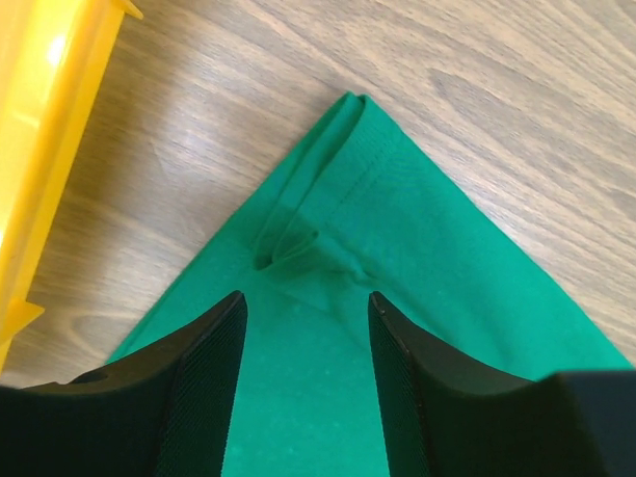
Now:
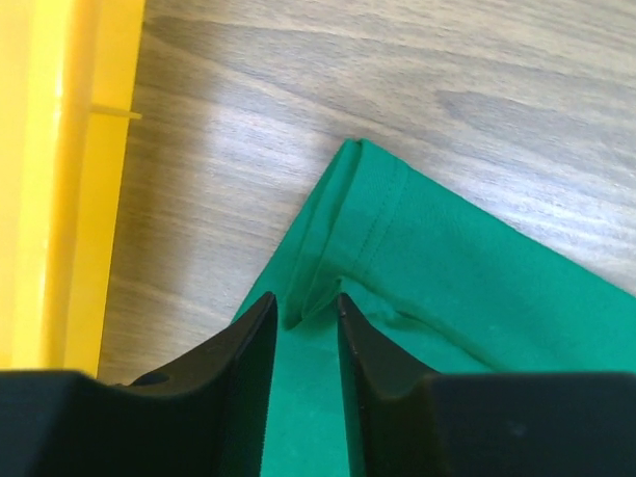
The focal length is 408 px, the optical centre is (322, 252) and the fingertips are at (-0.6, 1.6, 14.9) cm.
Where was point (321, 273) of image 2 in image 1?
[297, 219]
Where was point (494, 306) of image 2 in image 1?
[445, 272]
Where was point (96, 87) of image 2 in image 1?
out of view
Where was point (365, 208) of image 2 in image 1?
[358, 159]
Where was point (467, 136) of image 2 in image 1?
[448, 116]
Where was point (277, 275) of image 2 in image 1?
[252, 216]
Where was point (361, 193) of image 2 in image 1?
[358, 144]
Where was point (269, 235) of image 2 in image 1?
[252, 175]
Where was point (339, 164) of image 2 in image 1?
[340, 114]
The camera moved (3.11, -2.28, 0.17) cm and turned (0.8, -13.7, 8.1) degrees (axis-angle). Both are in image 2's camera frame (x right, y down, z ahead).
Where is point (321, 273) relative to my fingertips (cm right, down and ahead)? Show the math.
In image 1: (297, 219)
Lens distortion: small
Corrected for the turn = (297, 219) rotated by (-0.8, 13.7, -8.1) degrees = (391, 221)
Disparity in x = 391 - 321 = 70 px
Pixels from centre = 391 - 322 = 69 px
Depth = (focal length × move right - pixels from centre × move ahead) / disparity = (408 × 3.11 - 69 × 0.17) / 70 = (1268.88 - 11.73) / 70 = 1257.15 / 70 = 18.0 cm
Right of the camera = (x - centre x) × depth / focal length = (321 - 322) × 18.0 / 408 = 0.0 cm
Down from the camera = (y - centre y) × depth / focal length = (273 - 252) × 18.0 / 408 = 0.9 cm
Offset = (right, down, depth) - fingertips = (0.0, 0.9, 18.0) - (-0.6, 1.6, 14.9) = (0.6, -0.7, 3.1) cm
Between the fingers? no
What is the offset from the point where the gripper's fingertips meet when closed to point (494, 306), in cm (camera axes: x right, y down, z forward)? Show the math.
In image 1: (445, 272)
Lens distortion: small
Corrected for the turn = (445, 272) rotated by (-0.8, 13.7, -8.1) degrees = (564, 253)
Disparity in x = 564 - 494 = 70 px
Pixels from centre = 564 - 322 = 242 px
Depth = (focal length × move right - pixels from centre × move ahead) / disparity = (408 × 3.11 - 242 × 0.17) / 70 = (1268.88 - 41.14) / 70 = 1227.74 / 70 = 17.5 cm
Right of the camera = (x - centre x) × depth / focal length = (494 - 322) × 17.5 / 408 = 7.4 cm
Down from the camera = (y - centre y) × depth / focal length = (306 - 252) × 17.5 / 408 = 2.3 cm
Offset = (right, down, depth) - fingertips = (7.4, 2.3, 17.5) - (-0.6, 1.6, 14.9) = (8.0, 0.7, 2.6) cm
Between the fingers? no
